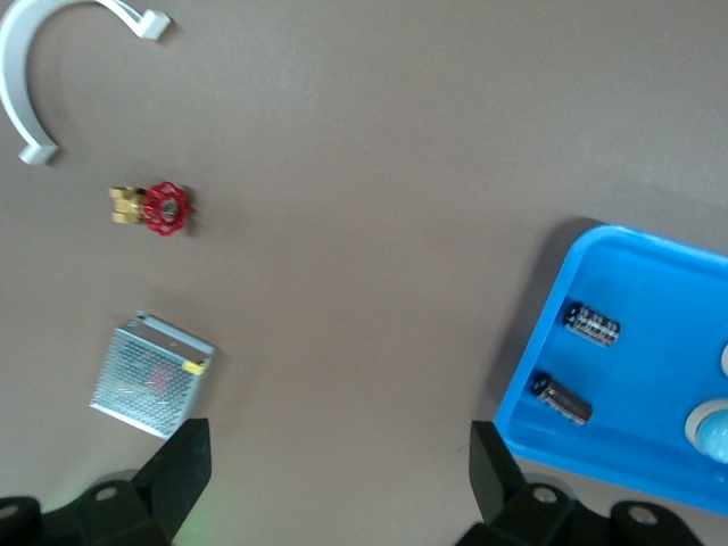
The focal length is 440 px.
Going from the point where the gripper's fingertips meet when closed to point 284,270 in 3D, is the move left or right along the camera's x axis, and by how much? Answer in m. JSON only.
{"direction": "left", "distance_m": 0.077}

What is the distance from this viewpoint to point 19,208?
1.535 feet

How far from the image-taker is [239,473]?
0.550 meters

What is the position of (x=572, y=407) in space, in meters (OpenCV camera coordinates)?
(0.213, 0.135, 0.455)

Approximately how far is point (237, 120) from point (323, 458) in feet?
1.295

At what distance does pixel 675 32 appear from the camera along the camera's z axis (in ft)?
1.235

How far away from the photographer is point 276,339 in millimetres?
490

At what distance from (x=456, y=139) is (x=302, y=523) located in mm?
502

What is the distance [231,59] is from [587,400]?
1.663ft

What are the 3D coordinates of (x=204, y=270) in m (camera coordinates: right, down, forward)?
(-0.175, -0.008, 0.473)

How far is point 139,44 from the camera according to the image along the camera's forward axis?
410mm

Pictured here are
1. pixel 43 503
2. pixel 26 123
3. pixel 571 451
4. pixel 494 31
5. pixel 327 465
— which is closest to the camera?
pixel 494 31

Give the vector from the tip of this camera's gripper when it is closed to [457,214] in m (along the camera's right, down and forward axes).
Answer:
(0.099, -0.125, 0.272)

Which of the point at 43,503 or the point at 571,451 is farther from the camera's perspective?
the point at 43,503

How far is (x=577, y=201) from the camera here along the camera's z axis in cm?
42.4

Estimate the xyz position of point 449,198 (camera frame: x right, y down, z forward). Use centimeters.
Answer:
(8.1, -7.8, 43.2)

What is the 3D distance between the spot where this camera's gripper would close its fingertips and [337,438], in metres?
0.382

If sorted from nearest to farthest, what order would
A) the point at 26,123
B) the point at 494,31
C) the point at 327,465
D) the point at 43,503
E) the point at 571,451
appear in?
the point at 494,31 < the point at 26,123 < the point at 571,451 < the point at 327,465 < the point at 43,503

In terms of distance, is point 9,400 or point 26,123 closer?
point 26,123

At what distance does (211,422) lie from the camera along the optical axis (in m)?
0.530

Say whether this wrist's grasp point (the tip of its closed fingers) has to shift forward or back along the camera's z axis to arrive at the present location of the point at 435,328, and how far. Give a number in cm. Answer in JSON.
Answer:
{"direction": "forward", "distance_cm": 31.0}

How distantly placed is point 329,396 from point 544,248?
0.932ft

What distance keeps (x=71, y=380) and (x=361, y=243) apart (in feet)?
1.291

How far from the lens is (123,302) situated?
0.492 m

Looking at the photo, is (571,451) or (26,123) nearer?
(26,123)

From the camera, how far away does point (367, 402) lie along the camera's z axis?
0.506 metres

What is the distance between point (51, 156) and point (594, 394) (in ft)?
2.056
